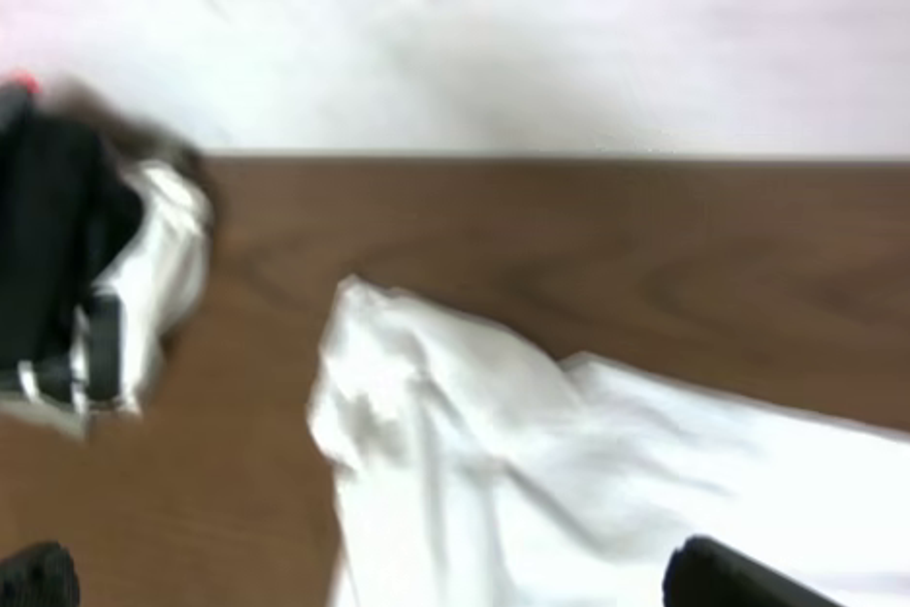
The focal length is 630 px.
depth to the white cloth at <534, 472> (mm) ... 371
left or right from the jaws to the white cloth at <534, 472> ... right
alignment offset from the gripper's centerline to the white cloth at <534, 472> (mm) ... 95 right, 156 down
